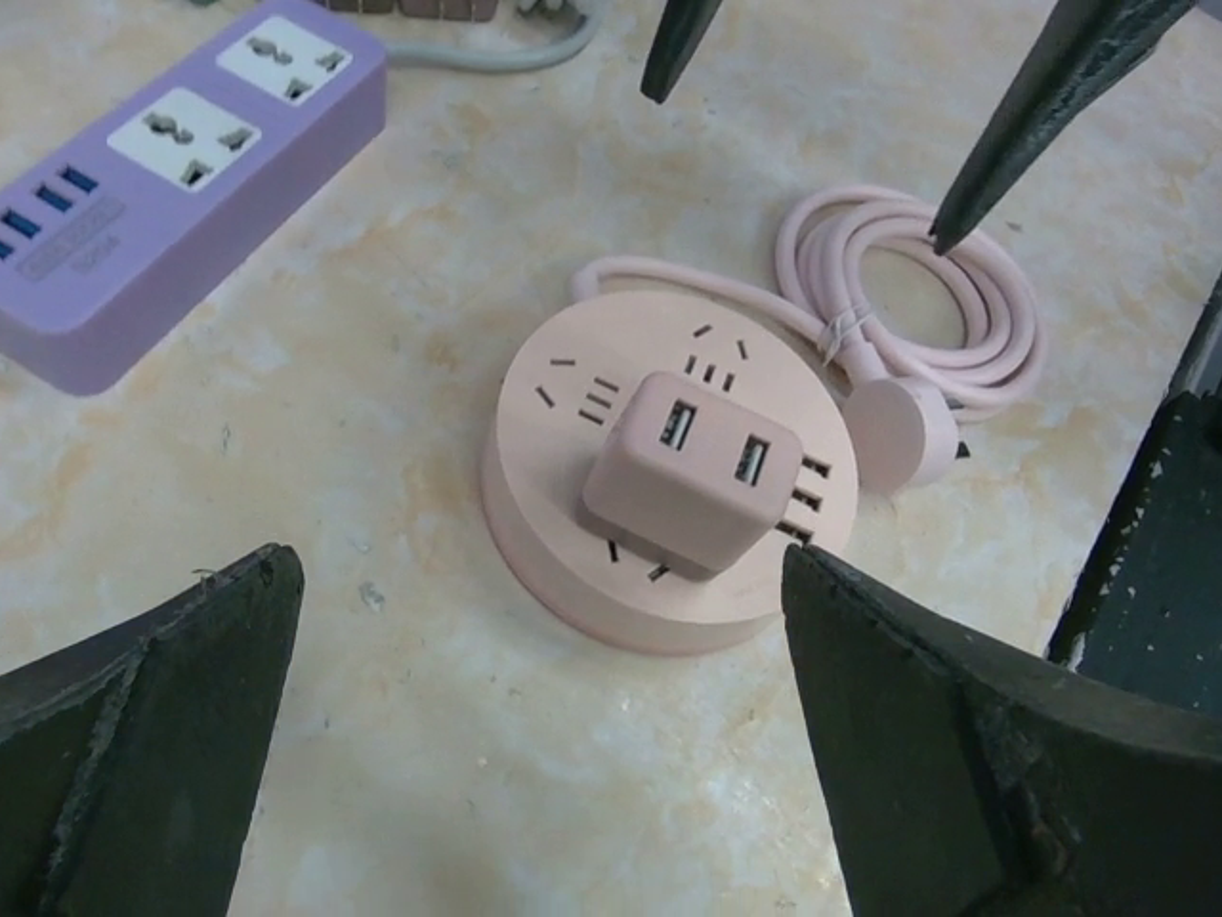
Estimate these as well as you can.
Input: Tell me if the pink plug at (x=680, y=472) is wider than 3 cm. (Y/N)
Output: Y
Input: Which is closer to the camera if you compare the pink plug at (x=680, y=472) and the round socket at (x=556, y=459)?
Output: pink plug
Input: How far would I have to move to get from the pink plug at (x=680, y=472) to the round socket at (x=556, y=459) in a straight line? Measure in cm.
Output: 5.4
